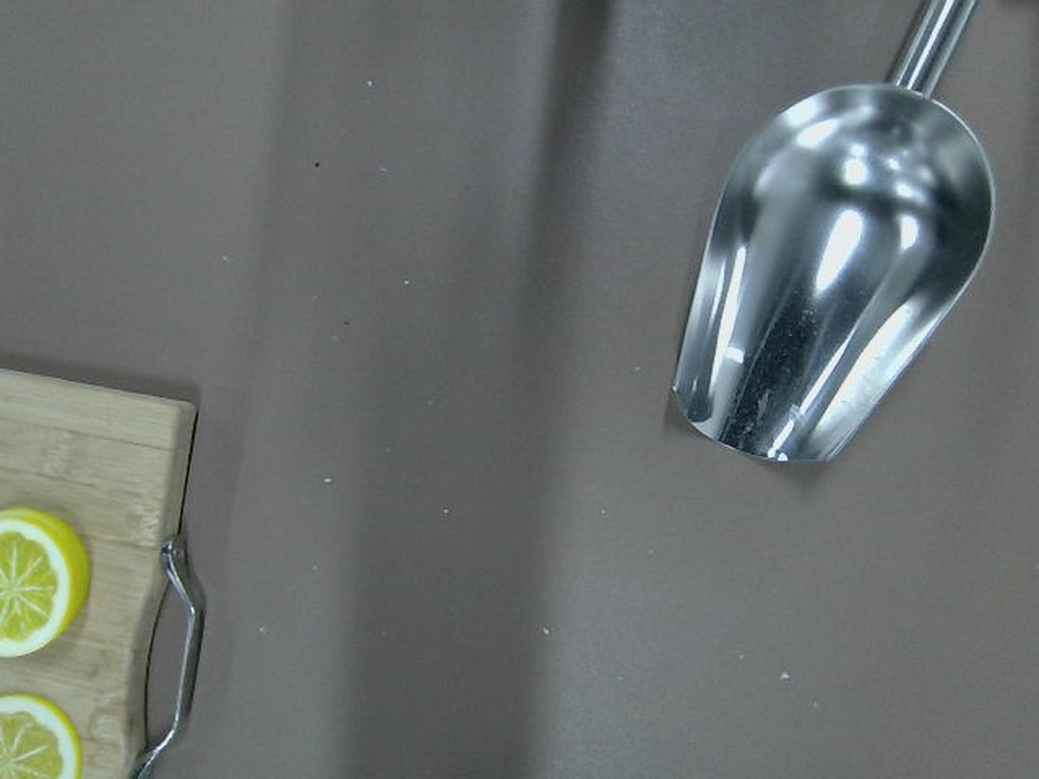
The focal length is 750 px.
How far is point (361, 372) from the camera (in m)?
0.34
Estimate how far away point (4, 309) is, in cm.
35.6
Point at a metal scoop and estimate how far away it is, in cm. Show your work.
Pixel: (836, 275)
Edge pixels: (744, 149), (955, 301)
Apparent span = √((955 - 744)² + (301 - 149)²) = 260 px
Real span ≈ 10.0 cm
Depth = focal length · real span / apparent span = 750 · 10.0 / 260 = 28.8 cm
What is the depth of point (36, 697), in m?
0.33
